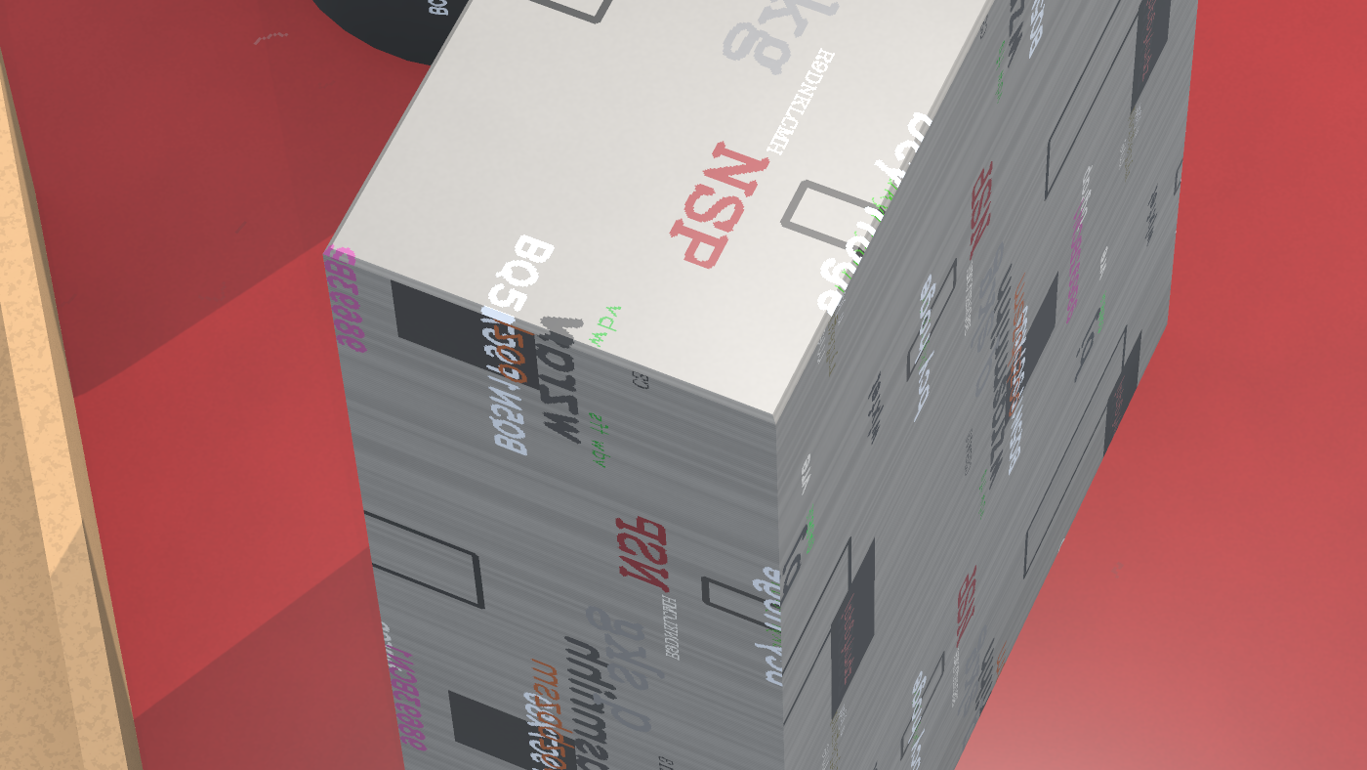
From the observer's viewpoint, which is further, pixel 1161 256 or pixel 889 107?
pixel 1161 256

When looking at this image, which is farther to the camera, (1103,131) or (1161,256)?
(1161,256)

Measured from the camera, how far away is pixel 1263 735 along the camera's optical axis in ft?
2.879

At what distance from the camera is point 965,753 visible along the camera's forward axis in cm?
87.7

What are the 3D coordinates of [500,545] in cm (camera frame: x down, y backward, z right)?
(2.2, -72.4, -2.5)

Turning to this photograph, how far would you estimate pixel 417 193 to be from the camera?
0.681 metres

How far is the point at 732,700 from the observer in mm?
732

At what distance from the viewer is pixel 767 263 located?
26.53 inches

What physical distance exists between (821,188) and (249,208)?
0.898 feet

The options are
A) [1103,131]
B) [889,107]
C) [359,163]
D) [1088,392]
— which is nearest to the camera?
[889,107]

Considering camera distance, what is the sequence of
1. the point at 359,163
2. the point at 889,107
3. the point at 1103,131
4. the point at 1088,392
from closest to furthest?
the point at 889,107
the point at 1103,131
the point at 1088,392
the point at 359,163

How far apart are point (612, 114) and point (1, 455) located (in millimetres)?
251

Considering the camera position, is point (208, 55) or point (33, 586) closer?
point (33, 586)

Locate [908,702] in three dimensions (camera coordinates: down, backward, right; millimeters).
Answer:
(49, -815, 34)

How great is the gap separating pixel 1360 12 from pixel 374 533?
283 mm

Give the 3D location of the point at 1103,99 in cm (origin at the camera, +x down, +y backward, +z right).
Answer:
(-4.2, -79.0, 6.2)

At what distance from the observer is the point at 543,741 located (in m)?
0.771

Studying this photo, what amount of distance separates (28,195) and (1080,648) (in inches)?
7.54

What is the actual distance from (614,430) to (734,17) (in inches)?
2.25

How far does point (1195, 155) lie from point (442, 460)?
26.2 cm

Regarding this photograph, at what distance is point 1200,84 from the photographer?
94.5cm

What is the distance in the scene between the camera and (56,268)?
0.931m

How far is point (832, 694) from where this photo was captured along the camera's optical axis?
2.482 feet
